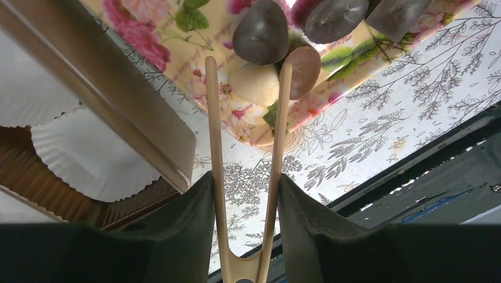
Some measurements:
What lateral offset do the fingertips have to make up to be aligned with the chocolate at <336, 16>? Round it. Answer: right: 5 centimetres
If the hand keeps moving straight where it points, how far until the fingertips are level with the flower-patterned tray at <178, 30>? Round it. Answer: around 7 centimetres
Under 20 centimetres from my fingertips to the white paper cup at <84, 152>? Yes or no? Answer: yes
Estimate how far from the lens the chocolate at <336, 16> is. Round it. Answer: around 14 centimetres
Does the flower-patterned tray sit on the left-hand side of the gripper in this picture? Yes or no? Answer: yes
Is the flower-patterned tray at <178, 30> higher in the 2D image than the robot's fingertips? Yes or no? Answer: yes
